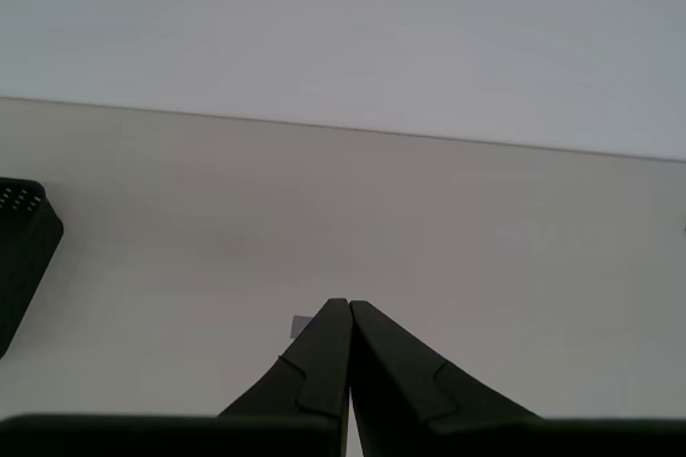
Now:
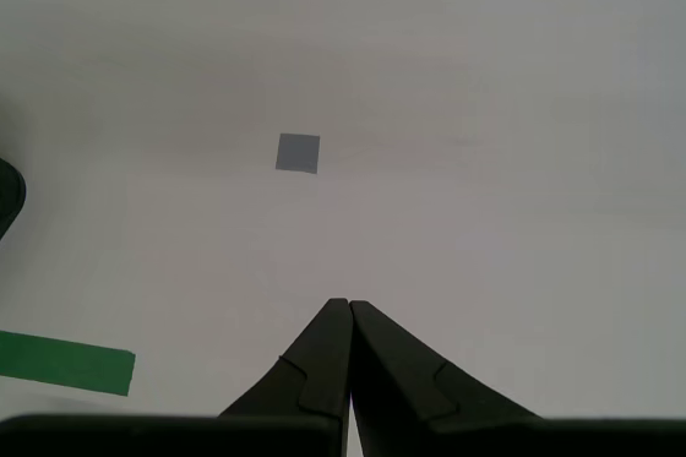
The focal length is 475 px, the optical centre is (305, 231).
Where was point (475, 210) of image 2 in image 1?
hidden
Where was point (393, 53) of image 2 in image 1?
[365, 265]
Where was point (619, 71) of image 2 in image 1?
[507, 278]
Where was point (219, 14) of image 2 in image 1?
[255, 238]
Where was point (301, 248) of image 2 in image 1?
hidden
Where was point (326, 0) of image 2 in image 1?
[322, 232]
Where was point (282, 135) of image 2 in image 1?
[294, 315]
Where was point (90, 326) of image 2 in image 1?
hidden
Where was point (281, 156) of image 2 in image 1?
[293, 328]
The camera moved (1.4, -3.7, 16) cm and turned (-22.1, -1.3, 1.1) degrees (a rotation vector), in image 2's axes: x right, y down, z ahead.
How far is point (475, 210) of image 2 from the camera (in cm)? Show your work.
In image 1: hidden, so can't triangulate
Estimated depth ≈ 29.0 cm
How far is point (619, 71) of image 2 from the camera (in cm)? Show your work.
In image 1: (507, 278)
Lens distortion: small
Without the rotation = (507, 278) rotated by (22.1, 1.3, -1.1) degrees = (527, 86)
Parallax in x = 527 − 619 = -92 px
Pixels from centre = 527 − 305 = 222 px
Depth = (focal length × move right − pixels from centre × move ahead) ÷ parallax = (475 × 1.4 − 222 × 16) ÷ (-92) = (665 − 3552) ÷ (-92) = -2887 ÷ (-92) = 31.4 cm
